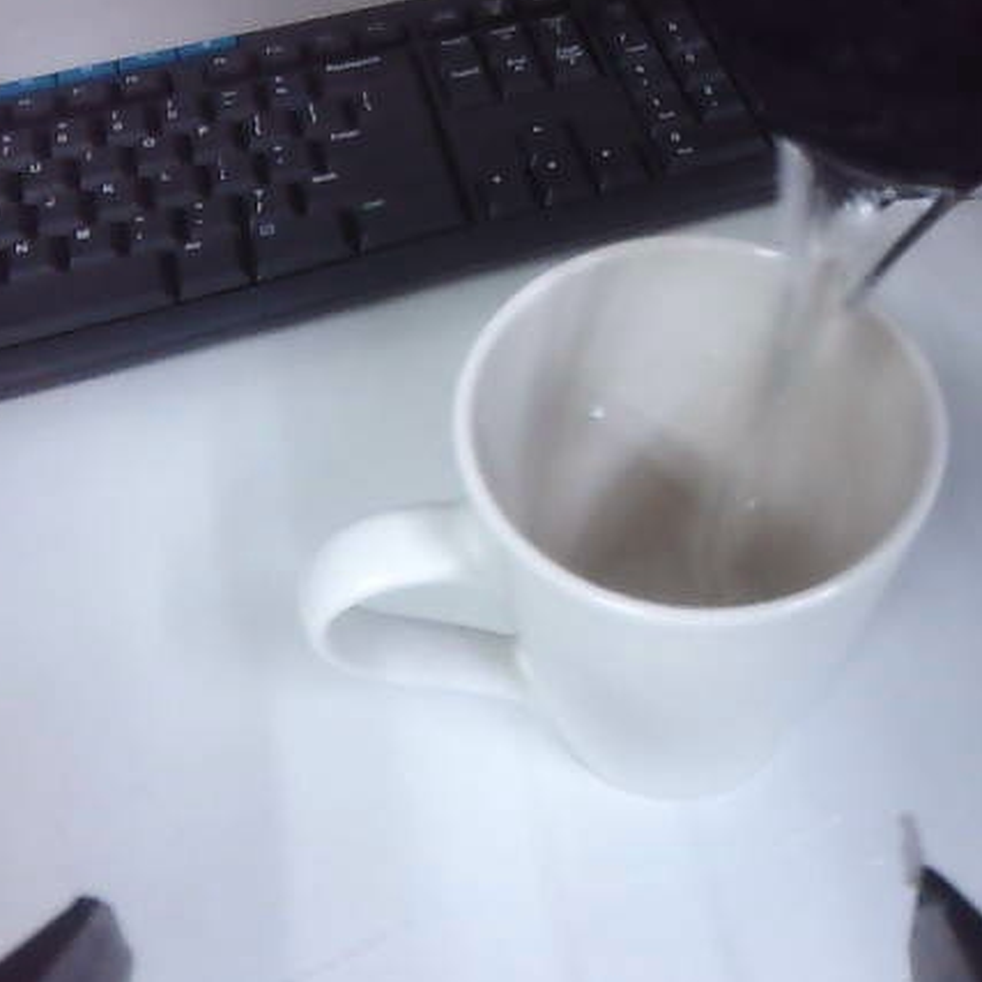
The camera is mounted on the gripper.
planar gripper move to the black keyboard located at (247,164): left: 11.7 cm, up: 0.6 cm
the mug located at (702,523) distance along gripper axis: 17.0 cm
the black keyboard located at (247,164) camera distance: 35.8 cm
the mug located at (702,523) side-to-side offset relative to the gripper: right: 3.2 cm
